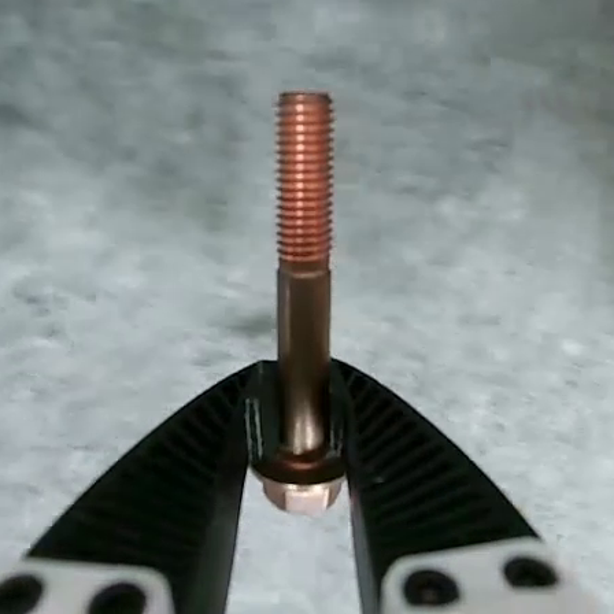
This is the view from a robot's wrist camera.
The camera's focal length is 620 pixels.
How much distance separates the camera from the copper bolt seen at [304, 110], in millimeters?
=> Roughly 106 millimeters from the viewpoint.
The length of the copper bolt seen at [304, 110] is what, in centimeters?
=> Best guess, 6.8 centimeters.
